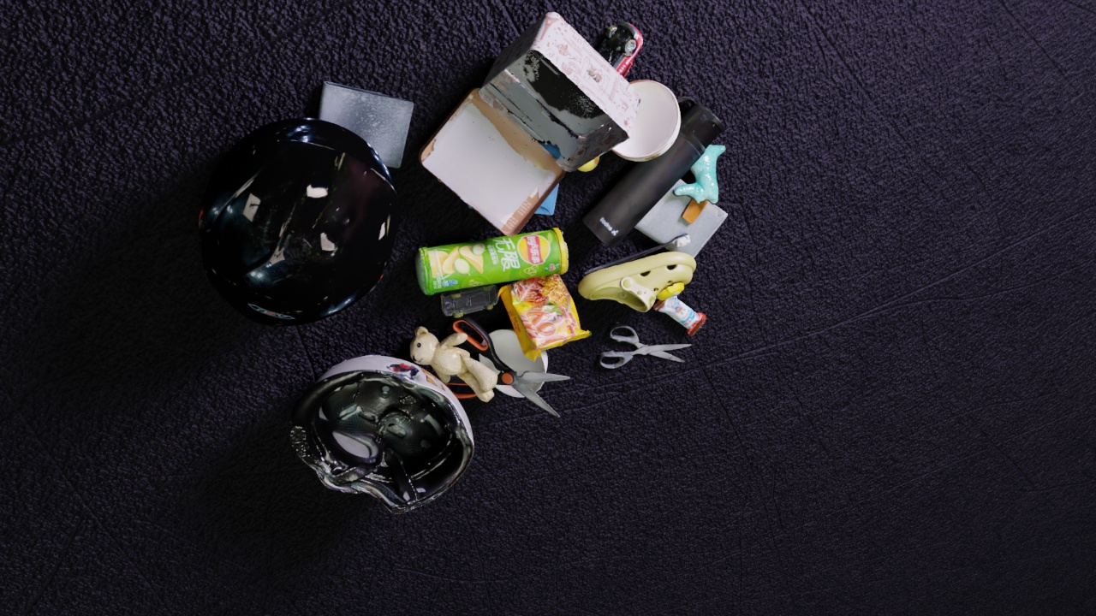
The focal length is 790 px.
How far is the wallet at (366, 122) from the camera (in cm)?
104.5
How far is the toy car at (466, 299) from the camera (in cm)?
120.5
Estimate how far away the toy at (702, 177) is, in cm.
119.7
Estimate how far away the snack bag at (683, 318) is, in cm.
133.4
